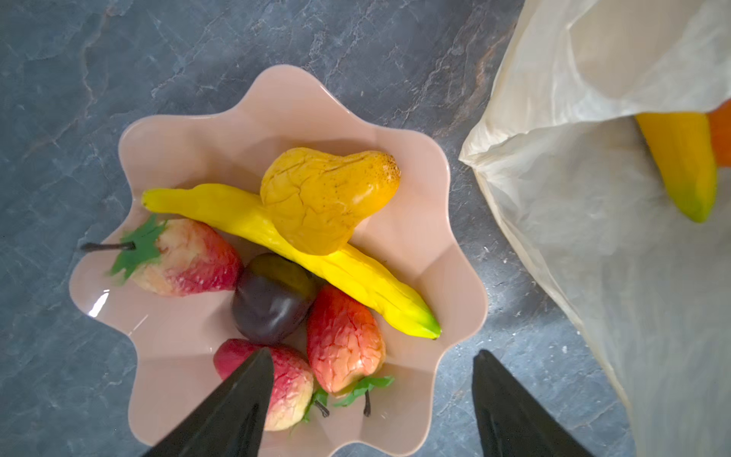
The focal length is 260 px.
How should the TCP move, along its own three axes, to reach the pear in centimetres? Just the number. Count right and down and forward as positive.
[-2.3, -3.5, 7.1]
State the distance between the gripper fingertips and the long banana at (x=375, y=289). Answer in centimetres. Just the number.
8.7
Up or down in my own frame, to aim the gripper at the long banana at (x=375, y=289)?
down
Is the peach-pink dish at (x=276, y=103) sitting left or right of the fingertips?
left
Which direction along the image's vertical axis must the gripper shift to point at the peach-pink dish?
up
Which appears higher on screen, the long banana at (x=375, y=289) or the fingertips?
the long banana at (x=375, y=289)
